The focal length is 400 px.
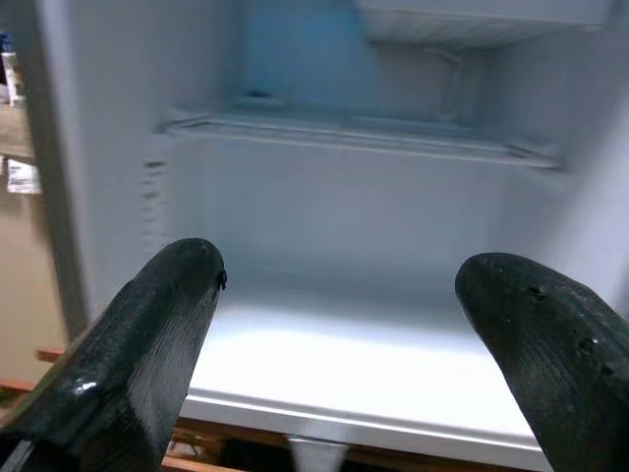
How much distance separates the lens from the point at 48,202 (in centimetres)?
25.7

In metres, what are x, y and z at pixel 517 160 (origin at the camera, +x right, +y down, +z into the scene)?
(0.188, -0.062, 0.363)

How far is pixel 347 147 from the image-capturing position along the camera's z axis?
0.384m

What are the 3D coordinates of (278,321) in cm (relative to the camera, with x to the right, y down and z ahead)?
(-3.7, 9.8, 42.1)

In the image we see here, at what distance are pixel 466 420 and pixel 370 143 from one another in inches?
10.10

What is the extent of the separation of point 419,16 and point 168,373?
31.7 cm

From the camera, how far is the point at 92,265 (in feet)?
0.967

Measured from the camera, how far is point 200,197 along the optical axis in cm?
44.0

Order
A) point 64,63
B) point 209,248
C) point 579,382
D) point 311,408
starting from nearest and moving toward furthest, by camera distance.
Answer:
point 579,382, point 209,248, point 64,63, point 311,408

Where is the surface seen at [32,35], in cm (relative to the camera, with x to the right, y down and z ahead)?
(-15.8, -10.9, 22.5)

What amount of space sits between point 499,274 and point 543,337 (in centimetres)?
1.7

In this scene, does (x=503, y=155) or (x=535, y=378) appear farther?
(x=503, y=155)

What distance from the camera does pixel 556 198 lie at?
1.058 ft

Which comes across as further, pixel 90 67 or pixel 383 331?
pixel 383 331

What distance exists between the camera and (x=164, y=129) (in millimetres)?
349

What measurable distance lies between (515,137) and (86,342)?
17.08 inches

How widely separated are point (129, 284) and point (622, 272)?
0.290m

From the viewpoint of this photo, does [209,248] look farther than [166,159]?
No

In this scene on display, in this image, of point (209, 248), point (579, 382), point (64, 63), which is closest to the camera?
point (579, 382)

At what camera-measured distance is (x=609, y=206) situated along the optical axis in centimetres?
26.6

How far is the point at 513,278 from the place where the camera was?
0.080m

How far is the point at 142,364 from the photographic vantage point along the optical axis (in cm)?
6.1

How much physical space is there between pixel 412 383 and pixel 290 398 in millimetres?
108
